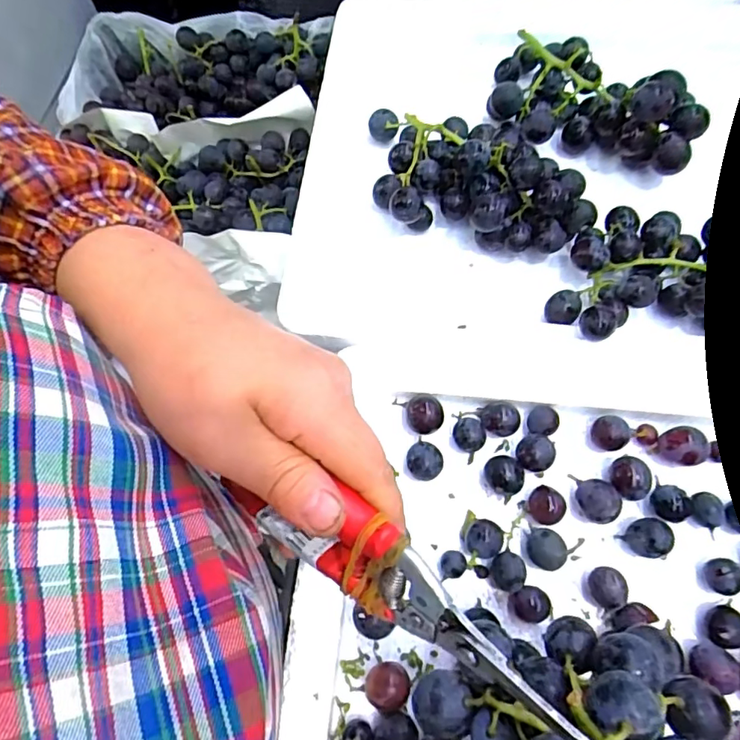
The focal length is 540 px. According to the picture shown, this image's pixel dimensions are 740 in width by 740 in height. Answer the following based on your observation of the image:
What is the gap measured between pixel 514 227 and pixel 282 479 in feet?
0.98

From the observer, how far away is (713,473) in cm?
36.6

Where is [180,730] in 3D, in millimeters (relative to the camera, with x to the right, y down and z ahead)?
(-56, 107, 160)

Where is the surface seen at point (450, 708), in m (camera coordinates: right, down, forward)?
(0.034, 0.144, 0.230)

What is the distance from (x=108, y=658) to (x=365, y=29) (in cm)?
55.5

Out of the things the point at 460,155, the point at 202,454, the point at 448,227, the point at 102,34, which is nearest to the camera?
the point at 202,454

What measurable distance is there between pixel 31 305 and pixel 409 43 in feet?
1.57

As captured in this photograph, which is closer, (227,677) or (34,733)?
(34,733)

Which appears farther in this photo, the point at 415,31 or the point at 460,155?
the point at 415,31

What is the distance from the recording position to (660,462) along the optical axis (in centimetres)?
36.9

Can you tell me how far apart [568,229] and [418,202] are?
0.378 feet

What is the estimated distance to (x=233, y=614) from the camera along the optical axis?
17.8 cm

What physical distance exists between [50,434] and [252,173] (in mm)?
495

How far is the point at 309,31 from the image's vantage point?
2.165ft

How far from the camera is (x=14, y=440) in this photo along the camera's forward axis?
156 mm

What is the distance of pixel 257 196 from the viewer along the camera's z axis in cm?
61.4

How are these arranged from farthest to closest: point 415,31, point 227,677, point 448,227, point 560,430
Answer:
point 415,31
point 448,227
point 560,430
point 227,677

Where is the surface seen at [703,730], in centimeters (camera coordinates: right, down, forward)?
(13.3, 14.4, 21.5)

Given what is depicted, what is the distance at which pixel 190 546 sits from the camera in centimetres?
18.8

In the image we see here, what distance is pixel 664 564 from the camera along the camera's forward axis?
1.152 ft

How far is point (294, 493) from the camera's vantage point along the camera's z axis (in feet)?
0.65

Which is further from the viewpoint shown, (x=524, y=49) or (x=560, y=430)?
(x=524, y=49)

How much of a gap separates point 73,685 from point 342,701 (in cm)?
22.5
